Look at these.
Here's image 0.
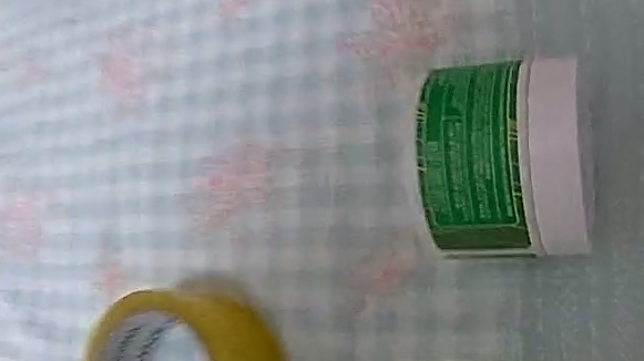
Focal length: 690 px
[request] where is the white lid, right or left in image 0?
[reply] right
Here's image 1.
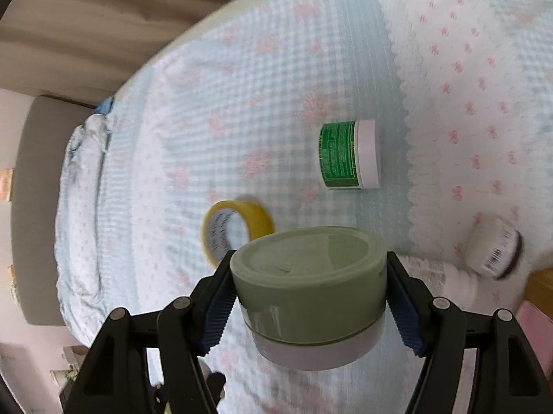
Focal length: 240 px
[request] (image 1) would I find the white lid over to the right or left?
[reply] right
